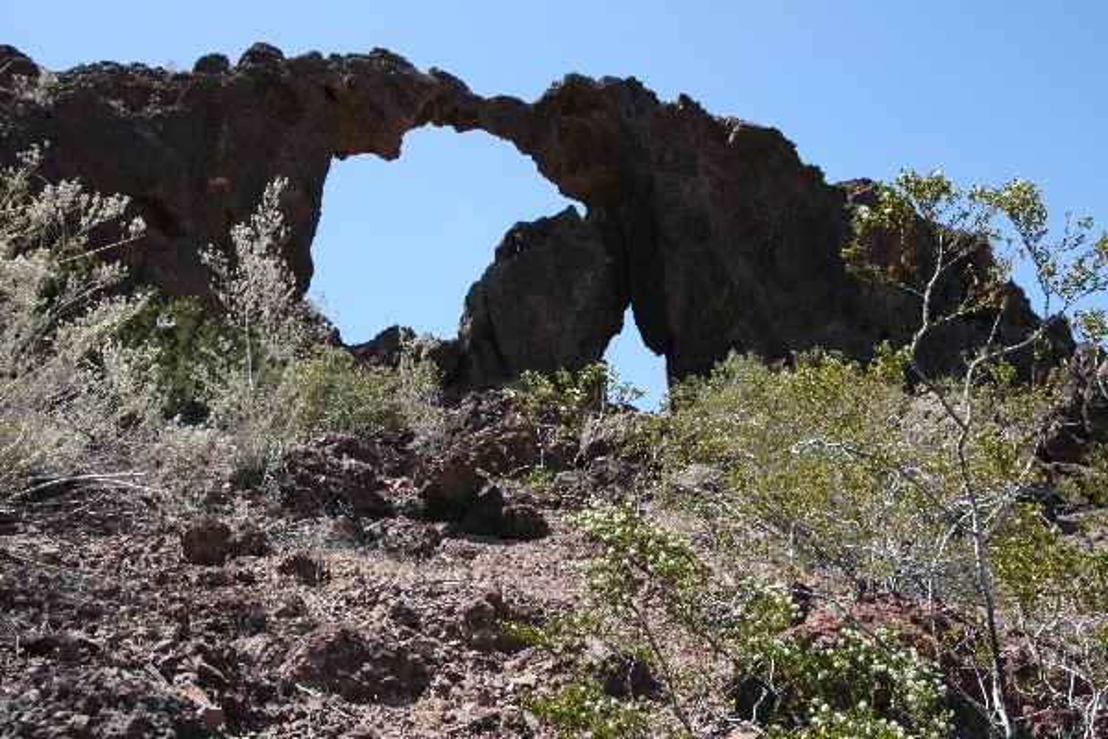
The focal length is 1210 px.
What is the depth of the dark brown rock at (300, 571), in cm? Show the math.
Opposite edges: (282, 558), (329, 578)
Actual size: about 30.9 cm
Size in pixels = sqrt((329 - 282)^2 + (578 - 558)^2) = 51 px
Distance = focal length * actual size / size in pixels = 1210 * 30.9 / 51 = 733.1 cm
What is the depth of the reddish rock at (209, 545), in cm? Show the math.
Opposite edges: (180, 540), (232, 540)
Actual size: about 31.3 cm
Size in pixels = 232 - 180 = 52 px
Distance = focal length * actual size / size in pixels = 1210 * 31.3 / 52 = 728.3 cm
